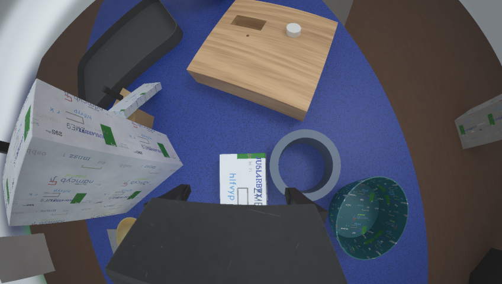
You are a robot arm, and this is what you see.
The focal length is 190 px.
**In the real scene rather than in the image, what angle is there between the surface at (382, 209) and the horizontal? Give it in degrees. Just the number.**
80

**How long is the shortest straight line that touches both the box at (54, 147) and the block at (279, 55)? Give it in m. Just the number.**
0.118

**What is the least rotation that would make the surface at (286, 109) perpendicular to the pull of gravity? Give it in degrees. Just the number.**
90

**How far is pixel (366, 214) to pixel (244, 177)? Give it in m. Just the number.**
0.212

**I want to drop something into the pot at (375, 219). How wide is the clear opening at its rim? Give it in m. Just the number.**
0.111

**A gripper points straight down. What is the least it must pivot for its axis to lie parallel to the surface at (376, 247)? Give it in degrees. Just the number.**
6

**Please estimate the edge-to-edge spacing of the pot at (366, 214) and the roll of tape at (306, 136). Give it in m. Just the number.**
0.015

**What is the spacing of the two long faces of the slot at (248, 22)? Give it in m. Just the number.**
0.028

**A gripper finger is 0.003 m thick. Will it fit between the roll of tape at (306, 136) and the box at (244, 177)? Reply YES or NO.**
YES

